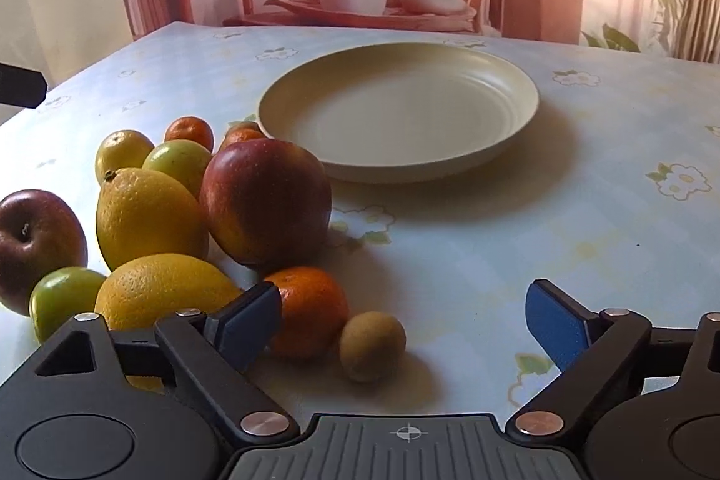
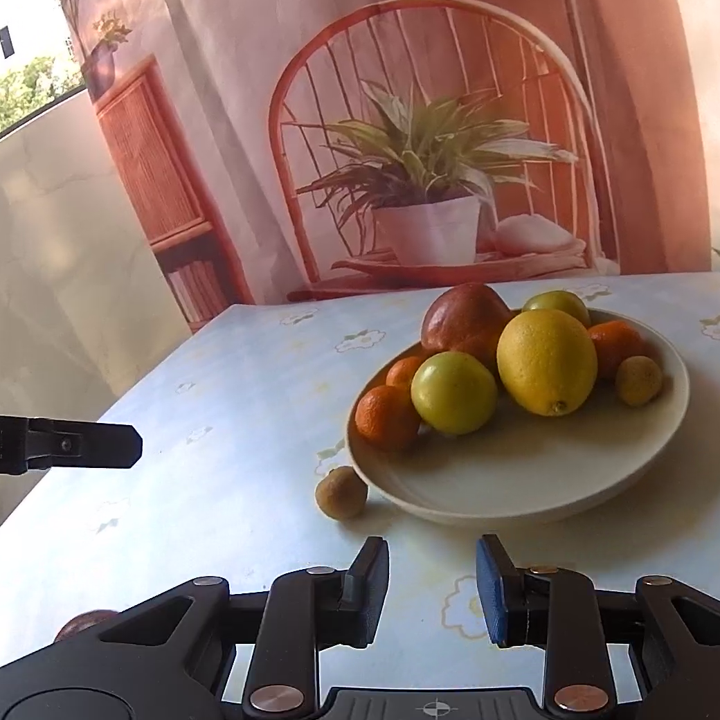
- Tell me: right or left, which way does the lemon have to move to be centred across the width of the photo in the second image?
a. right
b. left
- b. left
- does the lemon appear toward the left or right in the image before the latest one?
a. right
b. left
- b. left
